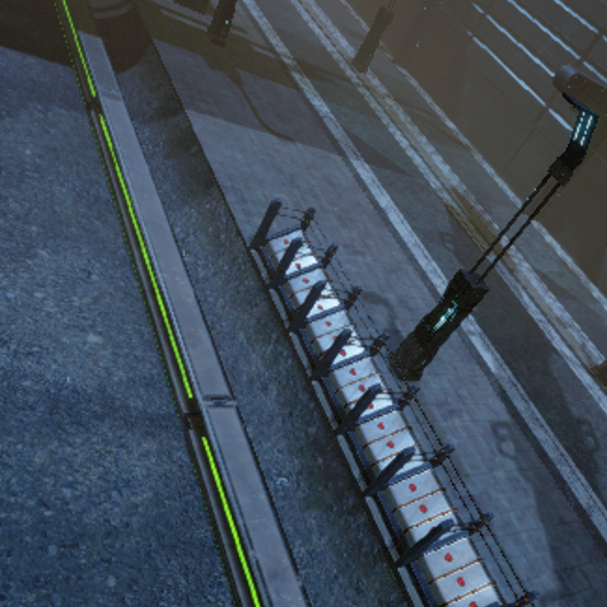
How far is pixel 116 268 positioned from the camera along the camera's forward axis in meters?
12.4

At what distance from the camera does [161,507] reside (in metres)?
8.66

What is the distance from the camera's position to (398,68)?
31.5m

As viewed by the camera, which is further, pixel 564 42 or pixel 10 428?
pixel 564 42

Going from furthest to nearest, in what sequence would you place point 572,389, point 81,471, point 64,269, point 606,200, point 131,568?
1. point 606,200
2. point 572,389
3. point 64,269
4. point 81,471
5. point 131,568

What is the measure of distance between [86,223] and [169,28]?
32.6 feet

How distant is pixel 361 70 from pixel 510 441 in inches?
779

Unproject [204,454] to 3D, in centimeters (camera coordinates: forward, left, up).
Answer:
(948, 159, -249)

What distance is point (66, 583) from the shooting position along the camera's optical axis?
23.8 feet

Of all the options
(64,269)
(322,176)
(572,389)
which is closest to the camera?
(64,269)

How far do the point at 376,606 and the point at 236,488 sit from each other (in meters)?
2.70

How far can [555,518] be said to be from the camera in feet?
35.4

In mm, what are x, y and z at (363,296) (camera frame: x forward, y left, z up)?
(13687, -1386, 86)

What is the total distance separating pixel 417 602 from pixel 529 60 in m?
23.6

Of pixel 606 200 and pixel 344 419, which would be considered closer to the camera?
pixel 344 419

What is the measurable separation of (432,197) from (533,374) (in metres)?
7.97

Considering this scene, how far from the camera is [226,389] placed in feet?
33.1

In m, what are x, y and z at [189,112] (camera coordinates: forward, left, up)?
(16.53, 2.88, 4.74)

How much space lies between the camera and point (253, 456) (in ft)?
30.2

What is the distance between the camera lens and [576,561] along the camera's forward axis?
10.1m

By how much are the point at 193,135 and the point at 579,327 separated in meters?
12.5

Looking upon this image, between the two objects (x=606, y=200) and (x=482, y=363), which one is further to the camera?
(x=606, y=200)

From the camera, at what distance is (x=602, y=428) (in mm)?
14205
